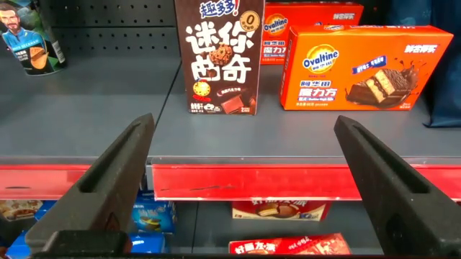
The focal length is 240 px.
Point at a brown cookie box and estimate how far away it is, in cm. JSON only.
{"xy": [220, 60], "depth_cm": 26.3}
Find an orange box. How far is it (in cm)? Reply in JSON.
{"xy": [364, 68], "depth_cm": 28.1}
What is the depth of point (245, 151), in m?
0.26
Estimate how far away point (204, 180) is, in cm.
24.9
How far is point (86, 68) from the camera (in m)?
0.42
